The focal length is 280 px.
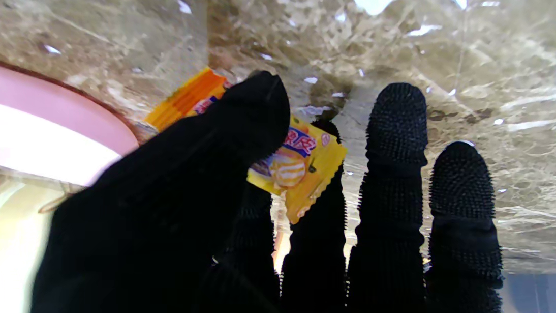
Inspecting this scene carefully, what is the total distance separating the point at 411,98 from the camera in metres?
0.093

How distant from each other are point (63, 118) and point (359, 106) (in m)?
0.145

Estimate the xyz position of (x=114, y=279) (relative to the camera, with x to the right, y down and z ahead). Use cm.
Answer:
(-2.8, 2.1, 4.9)

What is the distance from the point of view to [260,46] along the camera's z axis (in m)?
0.103

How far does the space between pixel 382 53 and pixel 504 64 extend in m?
0.040

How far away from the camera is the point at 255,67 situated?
0.113m

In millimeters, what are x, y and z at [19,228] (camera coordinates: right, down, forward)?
(-373, 105, 424)

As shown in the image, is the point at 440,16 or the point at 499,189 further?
the point at 499,189

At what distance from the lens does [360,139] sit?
0.146 meters

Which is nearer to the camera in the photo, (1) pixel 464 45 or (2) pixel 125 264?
(2) pixel 125 264

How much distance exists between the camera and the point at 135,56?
0.405ft

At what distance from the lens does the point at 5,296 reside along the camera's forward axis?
362mm

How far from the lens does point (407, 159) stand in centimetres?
9.1

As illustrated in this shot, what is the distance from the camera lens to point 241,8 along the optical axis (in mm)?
91

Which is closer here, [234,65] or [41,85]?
[234,65]

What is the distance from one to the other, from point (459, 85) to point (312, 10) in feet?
0.201

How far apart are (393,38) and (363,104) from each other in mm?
35

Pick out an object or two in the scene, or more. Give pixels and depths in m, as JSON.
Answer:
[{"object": "pink dish", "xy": [48, 111], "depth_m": 0.145}]
